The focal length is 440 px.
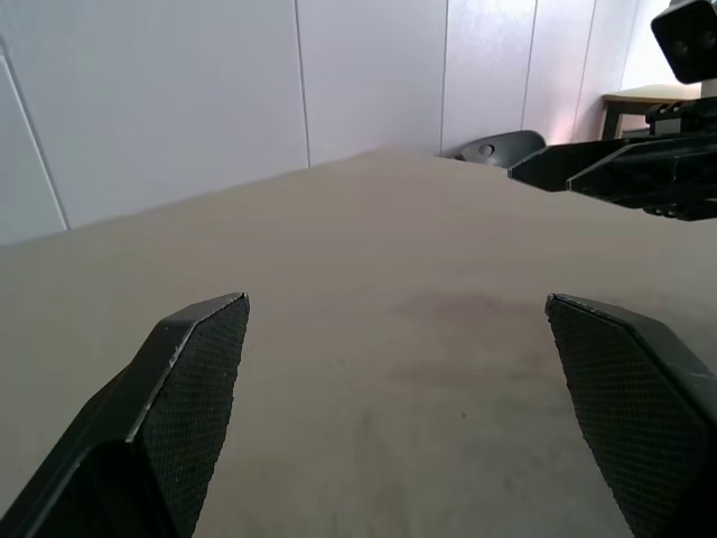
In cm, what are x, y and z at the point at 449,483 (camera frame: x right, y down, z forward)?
(4.0, 9.2, 18.8)

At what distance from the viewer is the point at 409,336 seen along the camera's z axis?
0.285 meters

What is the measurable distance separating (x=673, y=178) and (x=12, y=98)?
567mm

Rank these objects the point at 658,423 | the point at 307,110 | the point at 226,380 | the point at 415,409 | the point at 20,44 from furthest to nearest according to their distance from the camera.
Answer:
1. the point at 307,110
2. the point at 20,44
3. the point at 415,409
4. the point at 226,380
5. the point at 658,423

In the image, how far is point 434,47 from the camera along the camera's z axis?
841 mm

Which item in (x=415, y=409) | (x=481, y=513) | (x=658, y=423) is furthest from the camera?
(x=415, y=409)

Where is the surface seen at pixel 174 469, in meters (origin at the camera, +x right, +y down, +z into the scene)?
(-0.028, 0.030, 0.066)

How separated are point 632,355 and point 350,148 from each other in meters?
0.770

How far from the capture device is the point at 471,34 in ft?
2.899

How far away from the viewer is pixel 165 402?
0.209 feet

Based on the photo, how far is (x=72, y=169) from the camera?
495mm

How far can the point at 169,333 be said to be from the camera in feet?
0.241

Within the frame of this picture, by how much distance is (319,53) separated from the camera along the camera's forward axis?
0.692 metres

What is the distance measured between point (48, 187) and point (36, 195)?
1.5 cm

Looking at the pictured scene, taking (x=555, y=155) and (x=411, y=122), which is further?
(x=411, y=122)

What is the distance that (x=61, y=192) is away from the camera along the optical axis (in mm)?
495

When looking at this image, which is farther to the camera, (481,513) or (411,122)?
(411,122)

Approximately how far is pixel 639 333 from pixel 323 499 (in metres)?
0.154

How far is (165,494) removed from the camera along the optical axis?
0.205ft

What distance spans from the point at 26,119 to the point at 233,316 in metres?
0.509

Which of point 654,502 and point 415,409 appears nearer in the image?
point 654,502

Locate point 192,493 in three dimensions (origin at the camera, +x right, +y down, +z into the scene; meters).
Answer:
(-0.027, 0.037, 0.071)

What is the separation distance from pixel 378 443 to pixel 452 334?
99 millimetres
